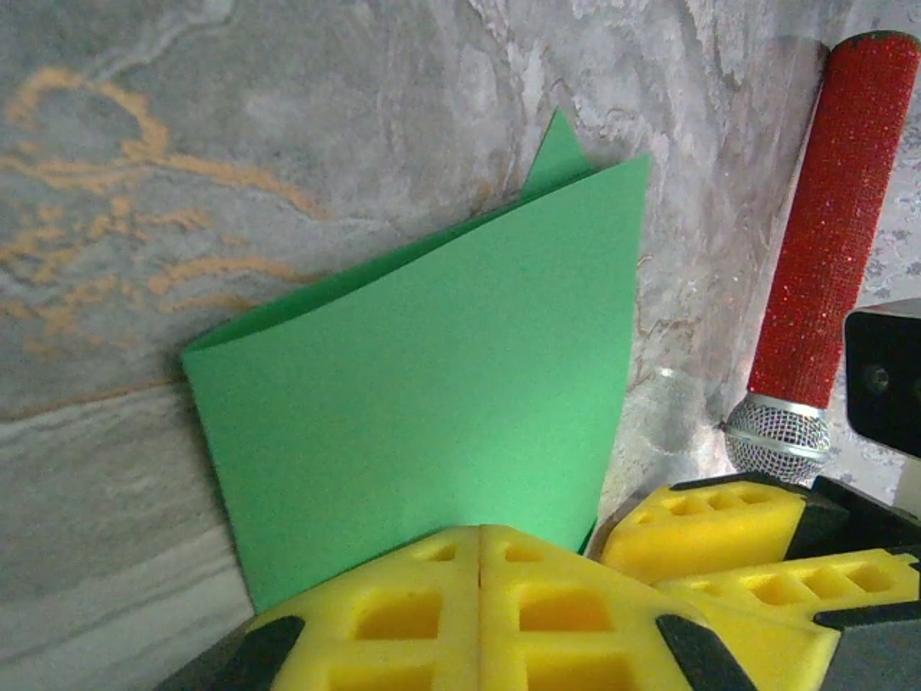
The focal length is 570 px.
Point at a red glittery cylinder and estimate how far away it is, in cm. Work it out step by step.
Location: (871, 68)
Opposite edges: (788, 401), (880, 32)
Span in the image = √((880 − 788)² + (401 − 32)²) = 380 px
Actual span ≈ 18.4 cm
Distance = focal length × actual span / span in the image = 570 × 18.4 / 380 = 27.6 cm
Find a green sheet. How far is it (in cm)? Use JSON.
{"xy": [429, 389], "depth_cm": 7.6}
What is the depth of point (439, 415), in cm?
7.9
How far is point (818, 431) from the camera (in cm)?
27.6
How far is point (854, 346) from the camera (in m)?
0.176
